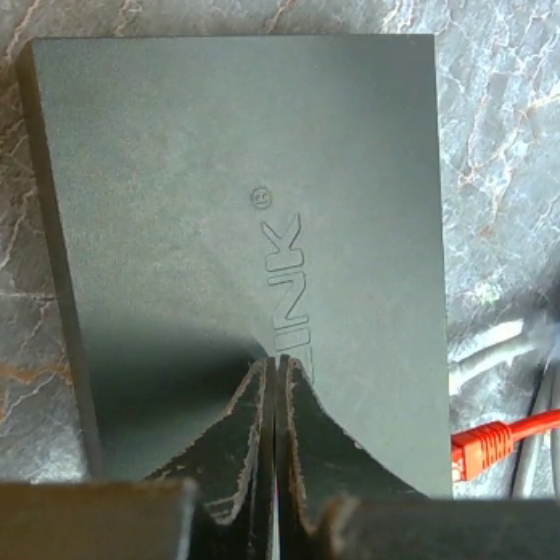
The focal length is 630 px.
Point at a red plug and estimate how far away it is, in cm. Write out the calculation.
Position in the image: (478, 446)
Opposite edges: (473, 428), (486, 467)
Apparent size = sqrt((486 - 473)^2 + (467 - 428)^2) = 41 px
Real size ≈ 1.3 cm
Depth = focal length * real size / apparent size = 630 * 1.3 / 41 = 20.0 cm
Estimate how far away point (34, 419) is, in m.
0.15
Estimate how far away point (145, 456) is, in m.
0.14
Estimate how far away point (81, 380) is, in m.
0.14
